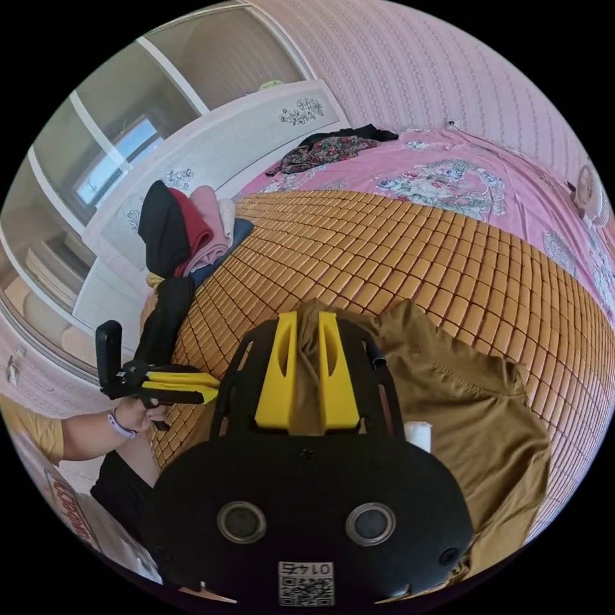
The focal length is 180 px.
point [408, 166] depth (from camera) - 428 millimeters
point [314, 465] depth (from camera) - 41 millimeters
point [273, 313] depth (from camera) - 314 millimeters
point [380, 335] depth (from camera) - 221 millimeters
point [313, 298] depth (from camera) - 289 millimeters
